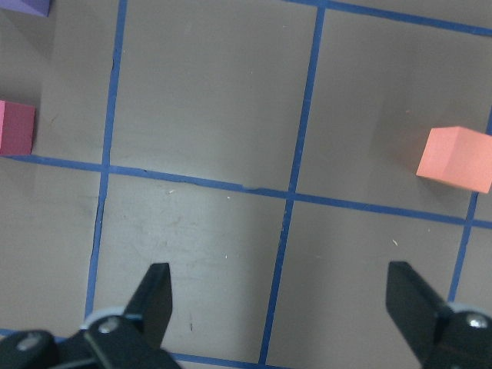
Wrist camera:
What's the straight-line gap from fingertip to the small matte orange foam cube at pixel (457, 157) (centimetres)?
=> approx. 34.0cm
